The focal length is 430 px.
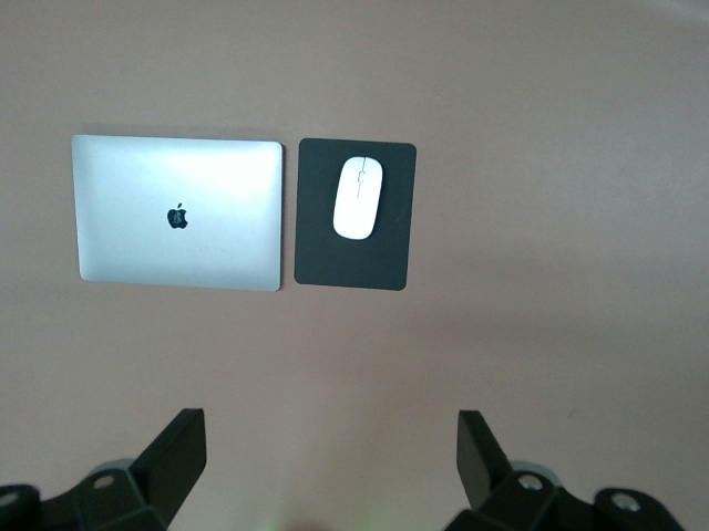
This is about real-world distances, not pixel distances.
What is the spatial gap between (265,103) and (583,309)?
54.0cm

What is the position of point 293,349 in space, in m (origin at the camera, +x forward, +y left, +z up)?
(0.649, 0.098, -0.119)

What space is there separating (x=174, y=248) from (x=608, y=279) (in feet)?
2.068

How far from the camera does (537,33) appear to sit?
0.564 metres

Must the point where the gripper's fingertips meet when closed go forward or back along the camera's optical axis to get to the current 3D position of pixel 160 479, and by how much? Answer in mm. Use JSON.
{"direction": "back", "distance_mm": 47}

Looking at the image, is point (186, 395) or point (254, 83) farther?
point (186, 395)

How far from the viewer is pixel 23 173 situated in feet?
2.035

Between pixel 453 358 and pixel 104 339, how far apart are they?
53.5cm

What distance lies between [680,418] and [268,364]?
63.0 cm

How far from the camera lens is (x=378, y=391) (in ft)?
2.150

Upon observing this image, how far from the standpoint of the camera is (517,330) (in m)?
0.631

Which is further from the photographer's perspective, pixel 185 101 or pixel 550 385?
pixel 550 385

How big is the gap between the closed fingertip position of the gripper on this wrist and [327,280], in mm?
469

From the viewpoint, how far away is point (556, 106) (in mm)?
578

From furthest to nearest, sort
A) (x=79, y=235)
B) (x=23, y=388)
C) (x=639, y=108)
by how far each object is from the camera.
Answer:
(x=23, y=388) > (x=79, y=235) > (x=639, y=108)

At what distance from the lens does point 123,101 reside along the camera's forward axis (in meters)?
0.598

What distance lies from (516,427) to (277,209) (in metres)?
0.488

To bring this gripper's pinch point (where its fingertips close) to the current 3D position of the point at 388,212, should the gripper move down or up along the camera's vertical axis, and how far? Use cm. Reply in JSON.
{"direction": "up", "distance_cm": 14.4}

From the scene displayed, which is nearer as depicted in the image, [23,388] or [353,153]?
[353,153]

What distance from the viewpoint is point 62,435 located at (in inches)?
27.11

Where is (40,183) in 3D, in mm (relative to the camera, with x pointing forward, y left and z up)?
(622, 464, 128)

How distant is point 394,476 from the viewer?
678 millimetres

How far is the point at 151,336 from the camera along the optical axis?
65.5cm

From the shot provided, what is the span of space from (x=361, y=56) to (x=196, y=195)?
0.298 meters

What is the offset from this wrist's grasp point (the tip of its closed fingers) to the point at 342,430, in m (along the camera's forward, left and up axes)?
(0.505, 0.013, -0.189)

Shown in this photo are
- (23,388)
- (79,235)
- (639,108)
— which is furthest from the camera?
(23,388)

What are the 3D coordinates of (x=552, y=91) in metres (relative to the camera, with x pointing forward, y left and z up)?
(0.575, -0.262, 0.242)
